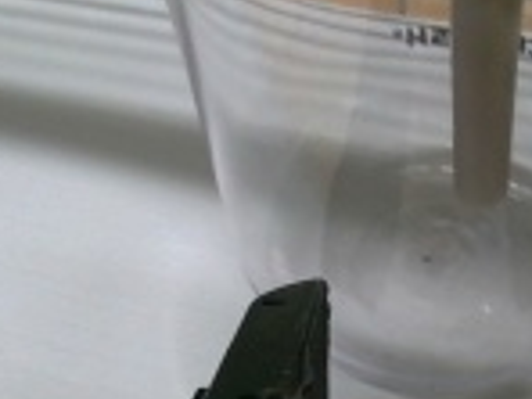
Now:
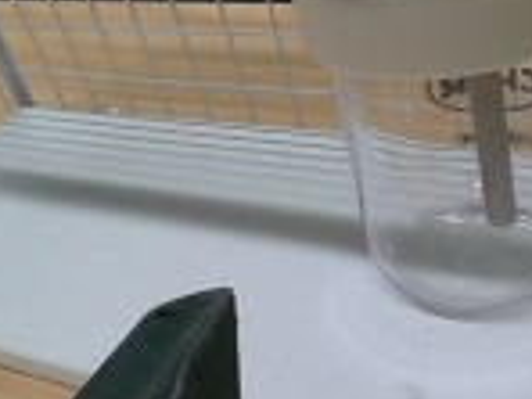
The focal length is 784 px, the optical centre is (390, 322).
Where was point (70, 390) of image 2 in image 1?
out of view
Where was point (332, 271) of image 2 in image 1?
[204, 229]
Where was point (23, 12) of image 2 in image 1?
out of view
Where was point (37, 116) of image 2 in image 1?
out of view
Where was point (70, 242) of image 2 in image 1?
out of view
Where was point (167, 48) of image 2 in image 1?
out of view
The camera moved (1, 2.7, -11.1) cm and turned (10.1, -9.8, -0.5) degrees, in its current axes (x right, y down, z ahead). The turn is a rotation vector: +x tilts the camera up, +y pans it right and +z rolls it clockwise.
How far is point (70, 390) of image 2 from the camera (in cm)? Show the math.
Match in image 1: out of view, so can't triangulate
Estimated depth ≈ 27.6 cm
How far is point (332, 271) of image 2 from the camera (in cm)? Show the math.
Match in image 1: (204, 229)
Lens distortion: small
With the camera's turn undone = (204, 229) rotated by (-10.1, 9.8, 0.5) degrees = (343, 368)
Parallax in y = 368 − 271 = 97 px
Pixels from centre = 368 − 322 = 46 px
Depth = (focal length × move down − pixels from centre × move ahead) / parallax = (784 × 2.7 − 46 × (-11.1)) / 97 = (2116.8 − (-510.6)) / 97 = 2627.4 / 97 = 27.1 cm
